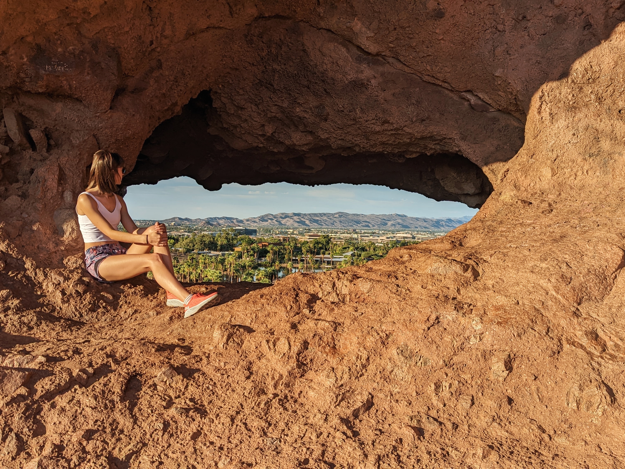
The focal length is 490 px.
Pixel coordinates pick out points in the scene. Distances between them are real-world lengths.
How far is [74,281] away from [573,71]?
16.4ft

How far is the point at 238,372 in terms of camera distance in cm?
307

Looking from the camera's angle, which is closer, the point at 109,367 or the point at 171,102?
the point at 109,367

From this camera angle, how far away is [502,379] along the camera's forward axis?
9.79 feet

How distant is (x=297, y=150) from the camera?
7.18 metres

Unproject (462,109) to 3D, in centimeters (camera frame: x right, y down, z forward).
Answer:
(174, -146, 572)

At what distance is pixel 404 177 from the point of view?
30.4ft

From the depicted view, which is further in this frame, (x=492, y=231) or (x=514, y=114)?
(x=514, y=114)

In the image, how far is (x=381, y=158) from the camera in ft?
28.0

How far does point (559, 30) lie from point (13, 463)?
5582 mm

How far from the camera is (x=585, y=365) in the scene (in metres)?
2.97

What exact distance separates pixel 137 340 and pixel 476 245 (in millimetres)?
2766

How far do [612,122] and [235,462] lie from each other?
4293 mm

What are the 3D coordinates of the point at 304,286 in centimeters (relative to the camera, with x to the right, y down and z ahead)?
(-7, 40, 374)

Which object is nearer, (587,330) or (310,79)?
(587,330)

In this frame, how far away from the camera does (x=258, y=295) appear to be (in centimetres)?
368

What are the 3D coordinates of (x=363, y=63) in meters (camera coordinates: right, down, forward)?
(0.57, -1.94, 5.54)

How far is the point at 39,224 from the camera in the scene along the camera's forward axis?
4.23m

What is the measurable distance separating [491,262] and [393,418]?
1426mm

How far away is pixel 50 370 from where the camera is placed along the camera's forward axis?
9.27 ft

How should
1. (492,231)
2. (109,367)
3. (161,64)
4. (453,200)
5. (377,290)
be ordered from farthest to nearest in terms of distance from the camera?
(453,200)
(161,64)
(492,231)
(377,290)
(109,367)

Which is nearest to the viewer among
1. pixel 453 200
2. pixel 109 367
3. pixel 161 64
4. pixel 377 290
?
pixel 109 367

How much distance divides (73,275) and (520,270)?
3.57 meters
